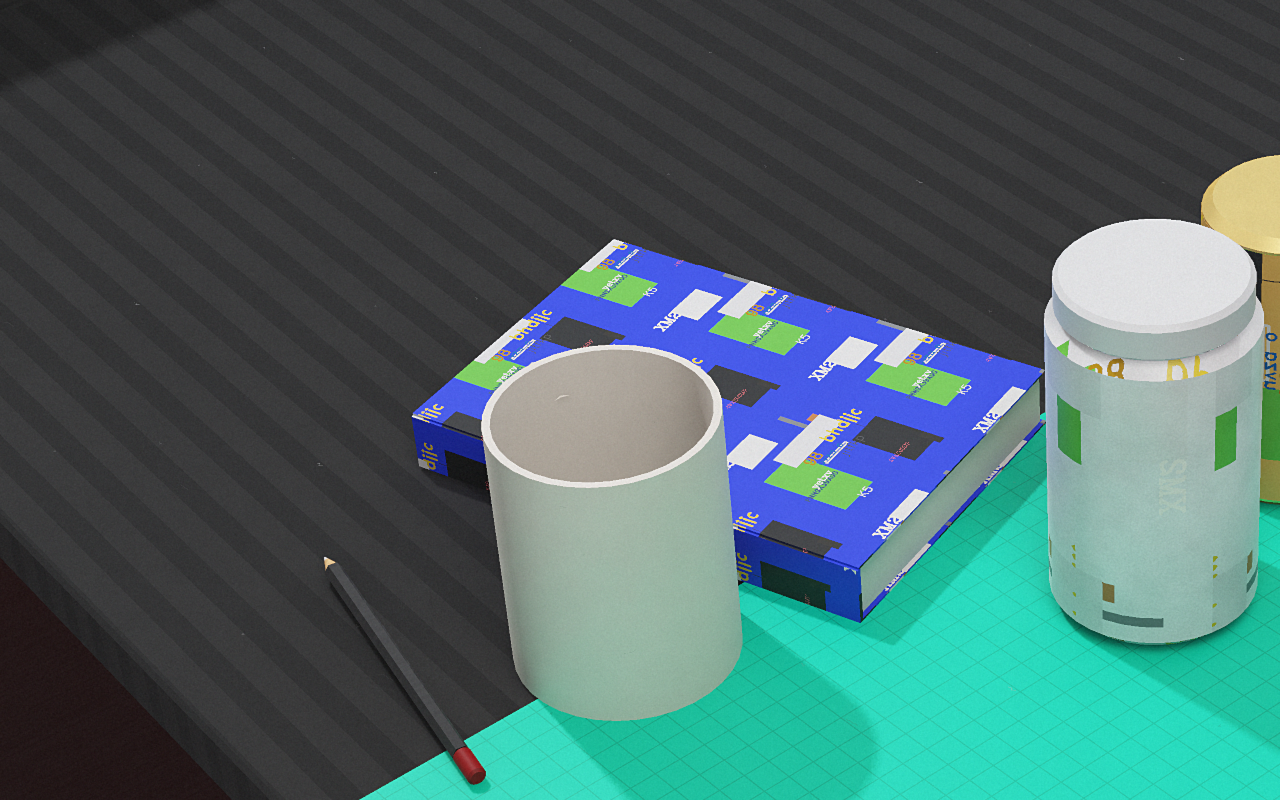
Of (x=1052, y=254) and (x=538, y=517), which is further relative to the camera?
(x=1052, y=254)

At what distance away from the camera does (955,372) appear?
4.456 ft

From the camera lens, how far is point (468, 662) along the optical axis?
1281 millimetres

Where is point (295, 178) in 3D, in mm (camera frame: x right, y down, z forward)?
(-159, -102, 1574)

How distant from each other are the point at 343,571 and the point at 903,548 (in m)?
0.216

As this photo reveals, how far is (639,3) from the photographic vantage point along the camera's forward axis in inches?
66.13

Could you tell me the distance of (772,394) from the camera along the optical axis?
1.357 meters

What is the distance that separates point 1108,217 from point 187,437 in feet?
1.343

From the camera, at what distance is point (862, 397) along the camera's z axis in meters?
1.350

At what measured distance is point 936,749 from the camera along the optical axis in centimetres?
121.7

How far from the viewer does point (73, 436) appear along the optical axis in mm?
1422

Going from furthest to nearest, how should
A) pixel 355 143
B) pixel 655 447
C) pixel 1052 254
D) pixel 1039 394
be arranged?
pixel 355 143 → pixel 1052 254 → pixel 1039 394 → pixel 655 447

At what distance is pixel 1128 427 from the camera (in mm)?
1191

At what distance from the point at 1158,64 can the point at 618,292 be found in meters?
0.320

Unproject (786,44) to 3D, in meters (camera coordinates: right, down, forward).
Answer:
(0.070, -0.170, 1.635)

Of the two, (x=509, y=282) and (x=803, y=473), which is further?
(x=509, y=282)

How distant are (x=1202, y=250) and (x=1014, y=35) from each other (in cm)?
43.7
